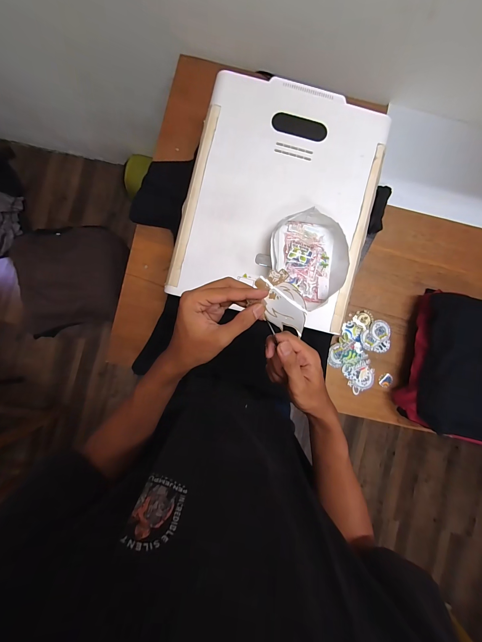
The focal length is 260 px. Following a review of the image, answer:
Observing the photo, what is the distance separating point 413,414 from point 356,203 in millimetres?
546

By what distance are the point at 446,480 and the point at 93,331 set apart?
7.377 ft

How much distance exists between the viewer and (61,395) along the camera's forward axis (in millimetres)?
1474

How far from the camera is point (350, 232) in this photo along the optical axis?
57.2cm

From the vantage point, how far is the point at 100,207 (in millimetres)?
1537

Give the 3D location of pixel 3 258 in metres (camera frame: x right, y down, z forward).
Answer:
(-1.311, -0.347, 1.440)

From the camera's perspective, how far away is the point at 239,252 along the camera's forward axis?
57.1 cm

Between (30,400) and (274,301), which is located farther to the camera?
(30,400)

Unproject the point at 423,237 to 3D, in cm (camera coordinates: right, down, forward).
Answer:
(52.5, -24.2, 75.2)

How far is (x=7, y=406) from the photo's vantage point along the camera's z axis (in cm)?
141.3

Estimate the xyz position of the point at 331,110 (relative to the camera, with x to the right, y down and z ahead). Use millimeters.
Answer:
(197, -460, 570)

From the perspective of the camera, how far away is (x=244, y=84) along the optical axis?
563 mm

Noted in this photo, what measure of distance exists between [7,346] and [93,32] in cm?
177.8

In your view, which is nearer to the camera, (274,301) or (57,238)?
(274,301)

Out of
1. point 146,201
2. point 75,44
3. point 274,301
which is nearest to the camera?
point 274,301

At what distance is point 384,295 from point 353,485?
1.750 ft

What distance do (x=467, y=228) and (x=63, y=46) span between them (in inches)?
84.72

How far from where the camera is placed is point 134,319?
73.6 centimetres

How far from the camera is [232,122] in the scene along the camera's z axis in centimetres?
56.7

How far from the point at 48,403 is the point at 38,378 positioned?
6.07 inches

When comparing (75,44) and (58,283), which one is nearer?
(58,283)

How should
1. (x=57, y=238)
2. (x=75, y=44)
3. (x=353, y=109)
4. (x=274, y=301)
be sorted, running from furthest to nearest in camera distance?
(x=75, y=44) → (x=57, y=238) → (x=353, y=109) → (x=274, y=301)

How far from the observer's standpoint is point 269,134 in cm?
57.2
